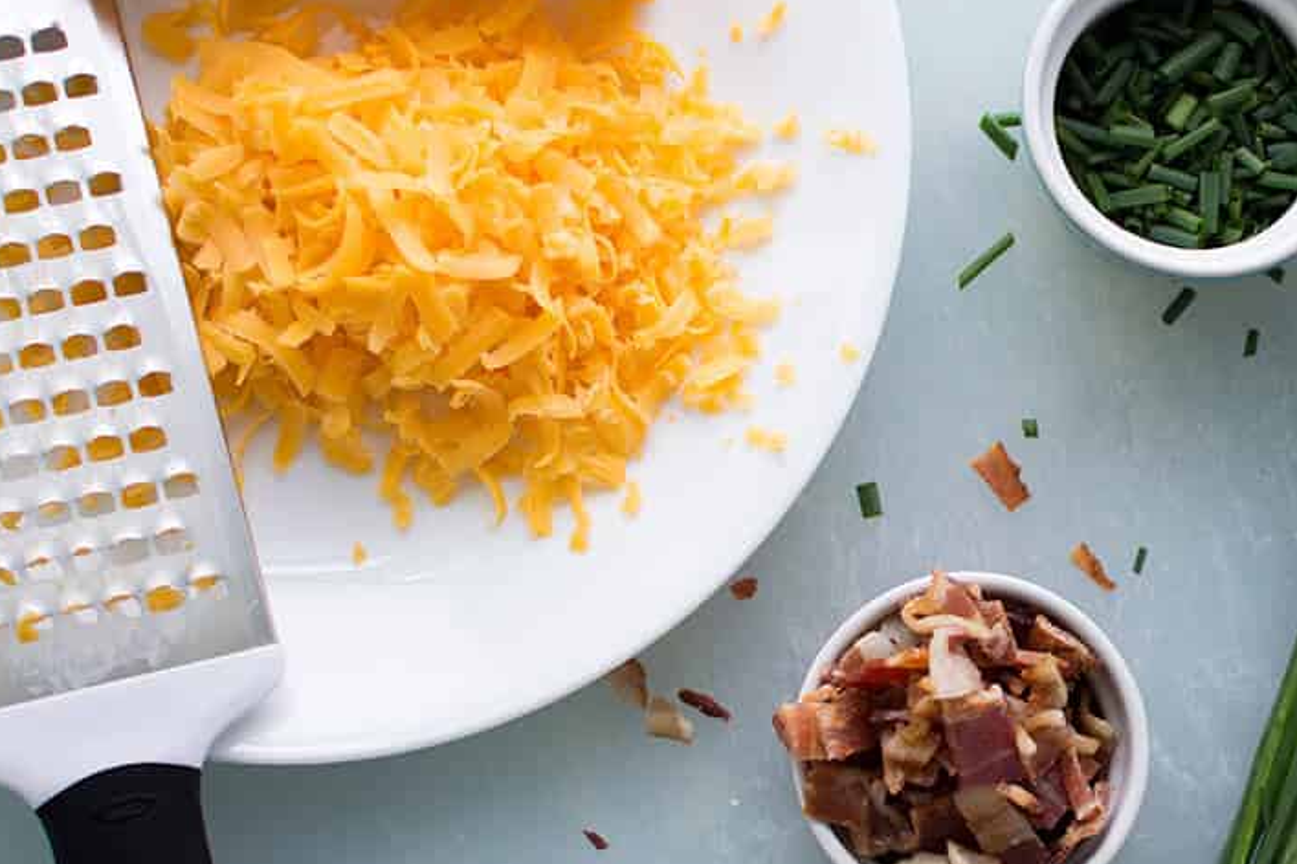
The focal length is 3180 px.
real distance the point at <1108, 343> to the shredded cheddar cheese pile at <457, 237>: 15.2 centimetres.
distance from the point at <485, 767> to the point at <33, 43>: 18.1 centimetres.
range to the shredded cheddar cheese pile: 63.1 centimetres.
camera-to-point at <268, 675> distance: 64.0 centimetres.
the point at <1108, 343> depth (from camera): 70.1 centimetres.
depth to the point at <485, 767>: 69.1 centimetres.
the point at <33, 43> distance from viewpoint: 63.6 centimetres.
